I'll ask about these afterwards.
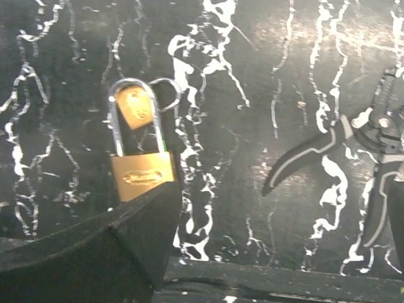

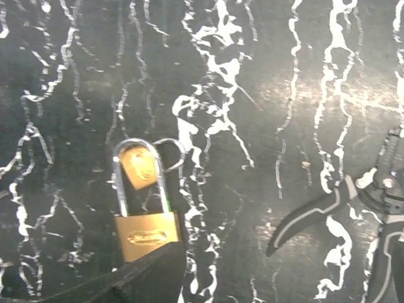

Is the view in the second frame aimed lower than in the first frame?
no
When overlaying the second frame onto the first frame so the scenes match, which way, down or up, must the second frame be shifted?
up
